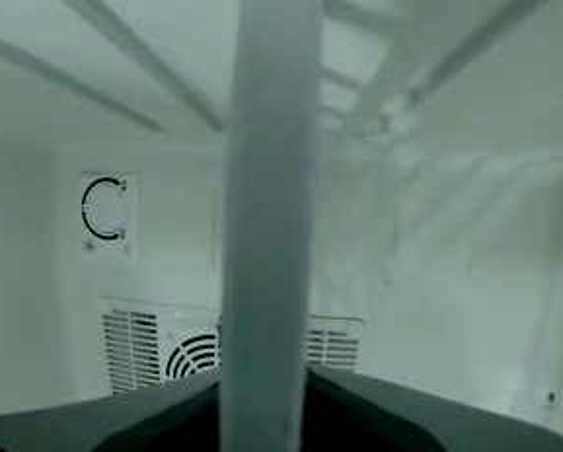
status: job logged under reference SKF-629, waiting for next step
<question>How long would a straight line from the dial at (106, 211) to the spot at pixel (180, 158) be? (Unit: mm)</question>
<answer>69</answer>
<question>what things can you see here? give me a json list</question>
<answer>["thick grey vertical bar", "round dial", "slotted vent cover", "pale walls"]</answer>
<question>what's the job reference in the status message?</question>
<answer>the job reference is SKF-629.</answer>
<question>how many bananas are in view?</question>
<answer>there are no bananas in view.</answer>
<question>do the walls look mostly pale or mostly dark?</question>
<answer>they look mostly pale.</answer>
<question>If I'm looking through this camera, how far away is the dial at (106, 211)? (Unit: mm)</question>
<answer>196</answer>
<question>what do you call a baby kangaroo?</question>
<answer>a joey</answer>
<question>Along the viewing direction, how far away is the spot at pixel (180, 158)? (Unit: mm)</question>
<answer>191</answer>
